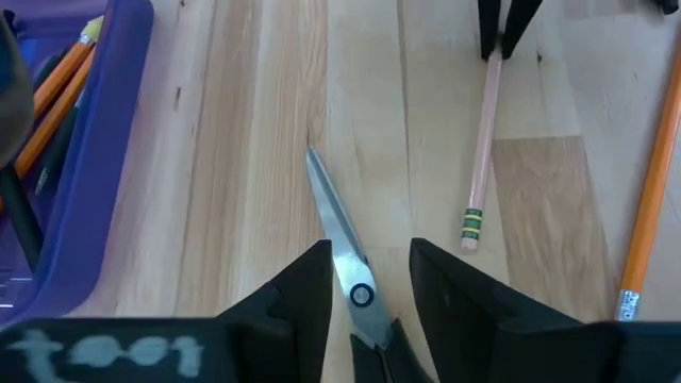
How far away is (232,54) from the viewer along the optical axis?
0.218 metres

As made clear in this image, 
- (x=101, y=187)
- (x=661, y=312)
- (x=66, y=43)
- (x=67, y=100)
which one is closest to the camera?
(x=661, y=312)

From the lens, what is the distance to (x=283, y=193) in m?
0.185

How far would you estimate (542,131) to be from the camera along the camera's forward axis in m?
0.179

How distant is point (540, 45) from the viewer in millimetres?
195

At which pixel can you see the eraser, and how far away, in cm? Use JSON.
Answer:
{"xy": [469, 244], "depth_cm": 16.6}

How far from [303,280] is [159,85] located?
19.8 cm

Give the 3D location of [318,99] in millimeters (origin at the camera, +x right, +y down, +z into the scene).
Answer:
(-14, -56, 201)

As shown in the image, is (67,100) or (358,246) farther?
(67,100)

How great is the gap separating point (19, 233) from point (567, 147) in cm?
28.3

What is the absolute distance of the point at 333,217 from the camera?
6.96 inches

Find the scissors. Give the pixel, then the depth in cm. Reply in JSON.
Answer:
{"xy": [343, 250], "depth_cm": 17.0}

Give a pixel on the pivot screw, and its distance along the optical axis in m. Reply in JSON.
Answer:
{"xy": [362, 295], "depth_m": 0.162}

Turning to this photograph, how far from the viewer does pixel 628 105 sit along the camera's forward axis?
0.585ft

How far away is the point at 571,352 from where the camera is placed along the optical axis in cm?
4.3

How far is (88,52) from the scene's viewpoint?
8.69 inches

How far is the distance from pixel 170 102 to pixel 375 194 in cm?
14.0

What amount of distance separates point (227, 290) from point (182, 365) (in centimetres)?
14.7

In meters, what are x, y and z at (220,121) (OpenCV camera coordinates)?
(-0.072, -0.043, 0.204)

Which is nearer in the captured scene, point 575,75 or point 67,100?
point 575,75

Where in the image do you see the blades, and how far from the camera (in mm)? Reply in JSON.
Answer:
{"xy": [325, 197], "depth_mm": 181}
